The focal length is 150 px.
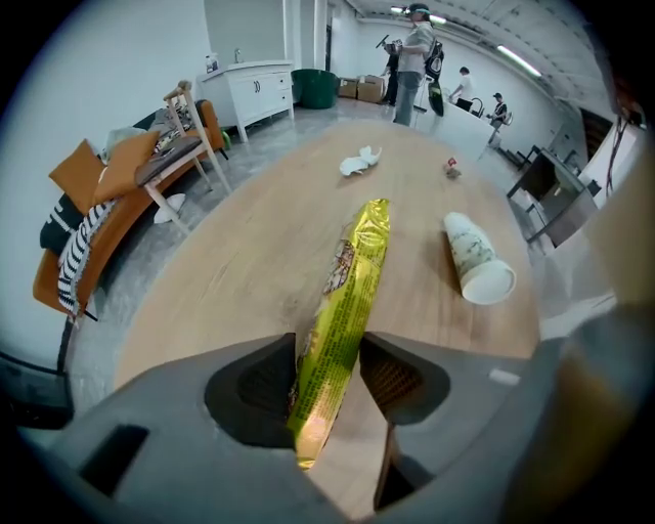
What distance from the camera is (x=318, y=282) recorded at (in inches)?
5.21

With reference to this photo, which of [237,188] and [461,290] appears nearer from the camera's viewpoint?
[461,290]

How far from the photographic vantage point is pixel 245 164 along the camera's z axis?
3.467 feet

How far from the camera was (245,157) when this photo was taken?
1.123 m

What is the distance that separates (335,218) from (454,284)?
0.488 ft

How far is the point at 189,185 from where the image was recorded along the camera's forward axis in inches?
37.24

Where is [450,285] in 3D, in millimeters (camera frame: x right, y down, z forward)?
(129, 31, 134)

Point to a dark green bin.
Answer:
(313, 87)

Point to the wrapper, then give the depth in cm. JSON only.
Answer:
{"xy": [358, 261], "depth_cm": 9.8}

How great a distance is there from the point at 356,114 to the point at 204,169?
2375 mm

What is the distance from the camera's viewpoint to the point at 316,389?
7.2 cm

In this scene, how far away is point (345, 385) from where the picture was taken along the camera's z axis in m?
0.079

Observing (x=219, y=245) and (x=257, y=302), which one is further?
(x=219, y=245)

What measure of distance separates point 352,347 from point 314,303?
49 millimetres

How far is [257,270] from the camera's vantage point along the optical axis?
0.136 metres

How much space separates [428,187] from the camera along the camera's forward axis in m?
0.214

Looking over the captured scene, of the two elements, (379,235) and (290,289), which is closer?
(379,235)

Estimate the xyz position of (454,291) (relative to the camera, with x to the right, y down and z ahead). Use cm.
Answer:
(13.2, 3.7, 13.0)

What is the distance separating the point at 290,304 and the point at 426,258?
144 mm
